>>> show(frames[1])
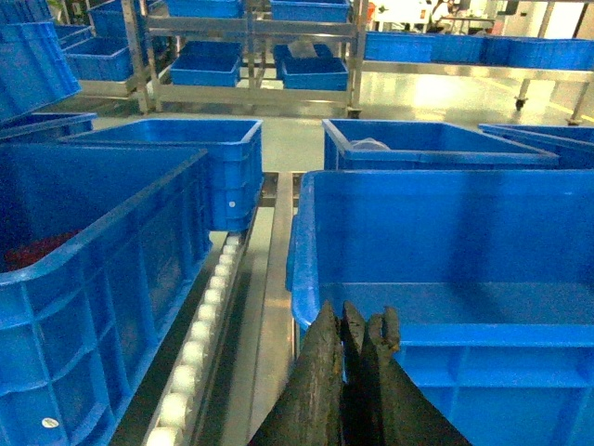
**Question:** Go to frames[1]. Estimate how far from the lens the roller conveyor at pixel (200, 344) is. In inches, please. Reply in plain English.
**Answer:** The camera is 15.8 in from the roller conveyor at pixel (200, 344).

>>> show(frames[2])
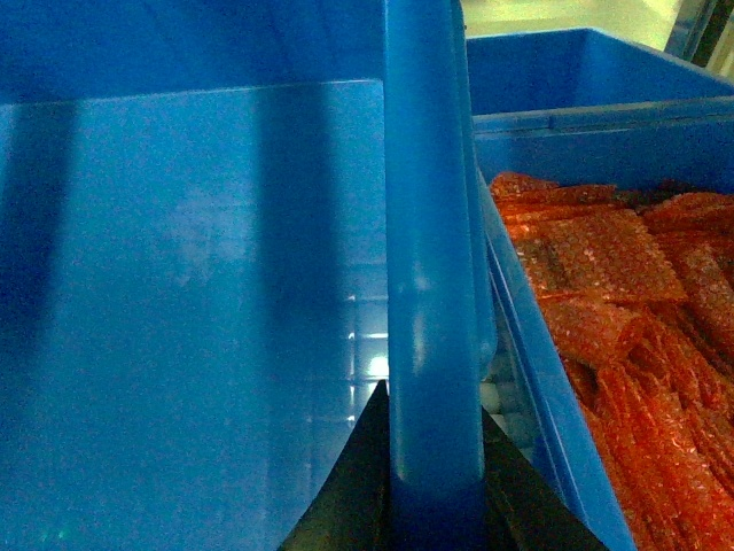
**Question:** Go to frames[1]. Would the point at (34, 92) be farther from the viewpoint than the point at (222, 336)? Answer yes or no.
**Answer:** yes

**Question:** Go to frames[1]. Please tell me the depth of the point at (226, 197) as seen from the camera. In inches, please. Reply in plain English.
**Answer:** The depth is 25.1 in.

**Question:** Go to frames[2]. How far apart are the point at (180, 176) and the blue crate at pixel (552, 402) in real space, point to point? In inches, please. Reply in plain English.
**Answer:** About 9.8 in, straight-line.

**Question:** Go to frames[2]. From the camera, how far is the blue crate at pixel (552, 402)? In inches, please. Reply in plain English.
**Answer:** Around 8.9 in.

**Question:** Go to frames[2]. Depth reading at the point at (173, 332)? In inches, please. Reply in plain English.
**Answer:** The camera is 9.9 in from the point at (173, 332).

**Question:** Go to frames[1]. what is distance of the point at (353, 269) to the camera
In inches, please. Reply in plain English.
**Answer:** Around 19.9 in.

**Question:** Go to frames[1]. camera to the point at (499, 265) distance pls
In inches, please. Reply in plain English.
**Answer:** Roughly 20.0 in from the viewpoint.

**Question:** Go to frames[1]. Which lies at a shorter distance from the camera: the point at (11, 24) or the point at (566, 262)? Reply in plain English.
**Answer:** Pretty sure it's the point at (566, 262).

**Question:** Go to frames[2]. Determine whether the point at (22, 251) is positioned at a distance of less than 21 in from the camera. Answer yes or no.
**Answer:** yes

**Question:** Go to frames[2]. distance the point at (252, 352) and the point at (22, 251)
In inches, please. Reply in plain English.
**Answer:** Close to 6.4 in.

